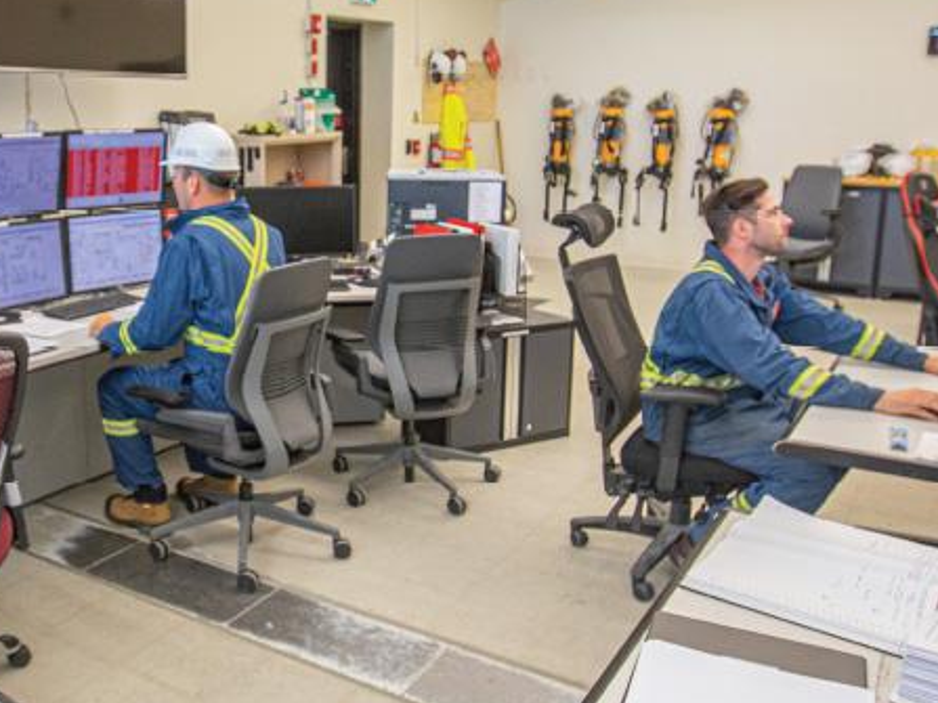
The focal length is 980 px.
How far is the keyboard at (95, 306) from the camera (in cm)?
354.5
